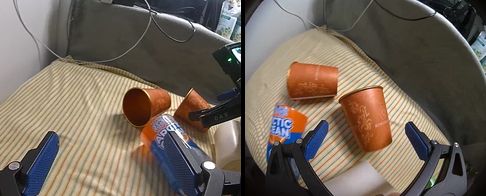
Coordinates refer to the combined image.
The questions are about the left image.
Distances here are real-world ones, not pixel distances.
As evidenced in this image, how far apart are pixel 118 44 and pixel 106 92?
0.564ft

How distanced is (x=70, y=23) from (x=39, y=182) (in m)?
0.467

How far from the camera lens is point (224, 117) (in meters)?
0.195

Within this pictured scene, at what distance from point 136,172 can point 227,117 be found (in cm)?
15.6

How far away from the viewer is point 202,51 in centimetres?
42.0

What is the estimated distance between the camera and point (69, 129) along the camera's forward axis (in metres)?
0.253

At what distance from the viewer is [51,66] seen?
40.3 cm

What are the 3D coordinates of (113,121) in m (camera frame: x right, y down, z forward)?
(-0.012, 0.044, 0.300)

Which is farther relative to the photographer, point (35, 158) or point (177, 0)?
point (177, 0)

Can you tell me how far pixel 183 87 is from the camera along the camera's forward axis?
485 mm

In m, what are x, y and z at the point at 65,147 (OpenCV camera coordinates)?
(-0.083, 0.076, 0.224)

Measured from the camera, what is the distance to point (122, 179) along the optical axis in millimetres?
203

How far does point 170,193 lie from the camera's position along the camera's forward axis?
0.634 feet

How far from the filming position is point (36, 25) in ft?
1.171

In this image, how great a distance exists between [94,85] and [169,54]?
0.239 metres

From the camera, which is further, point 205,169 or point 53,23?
point 53,23

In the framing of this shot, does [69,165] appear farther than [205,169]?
Yes

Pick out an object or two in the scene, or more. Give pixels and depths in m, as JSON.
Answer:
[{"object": "grey padded backrest", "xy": [142, 44], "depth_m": 0.437}, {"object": "striped cushion", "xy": [73, 177], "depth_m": 0.187}, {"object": "white container", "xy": [231, 146], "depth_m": 0.212}]
